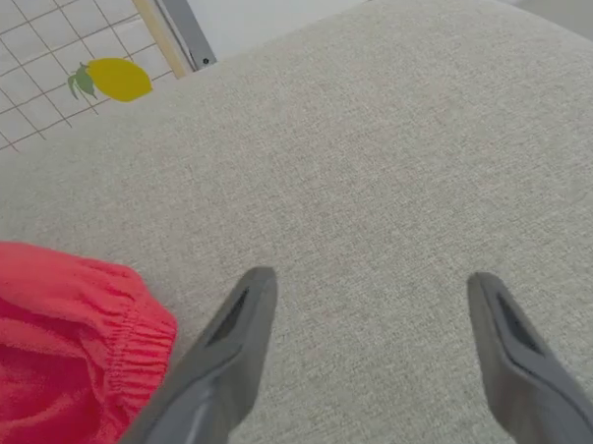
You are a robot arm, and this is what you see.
Operator: What is the depth value of pixel (214, 402), in millimeters? Return JSON.
Robot: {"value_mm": 77}
Operator: Pixel (518, 126) — depth, in millimeters? Return JSON.
Robot: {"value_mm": 231}
Operator: Pixel (527, 97) is how far from pixel (404, 185), in millimeters? Return JSON.
Robot: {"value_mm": 90}
Operator: For this image, is the camera closer to pixel (406, 324) or not, when compared with pixel (94, 151)? Return JSON.
Robot: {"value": true}
Operator: Tell me how far into the scene pixel (532, 132) sits, measured from the camera. Measure in millimeters. Return JSON.
Robot: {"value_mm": 225}
Operator: Less than 93 millimeters from the camera: is that where pixel (404, 185) is? Return JSON.
Robot: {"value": false}
